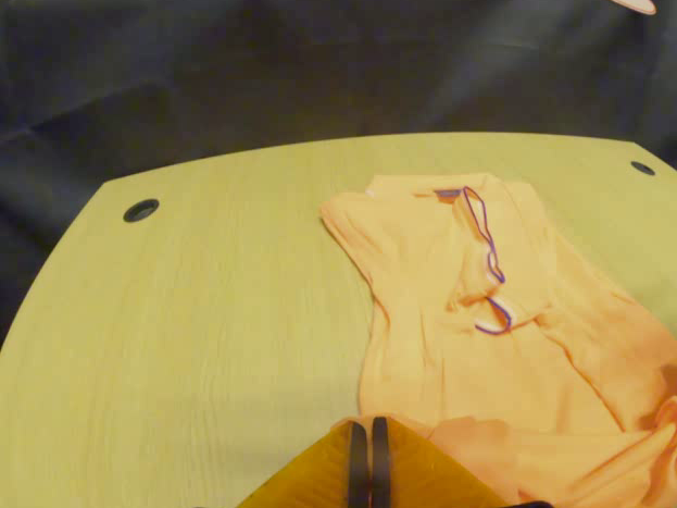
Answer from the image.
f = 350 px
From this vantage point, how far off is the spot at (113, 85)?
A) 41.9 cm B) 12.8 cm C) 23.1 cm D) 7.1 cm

A

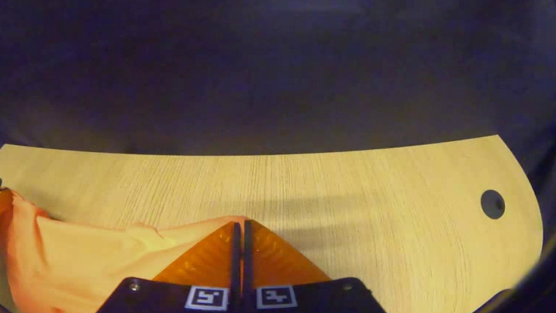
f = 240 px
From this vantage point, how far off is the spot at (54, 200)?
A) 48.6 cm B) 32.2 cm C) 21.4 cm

C

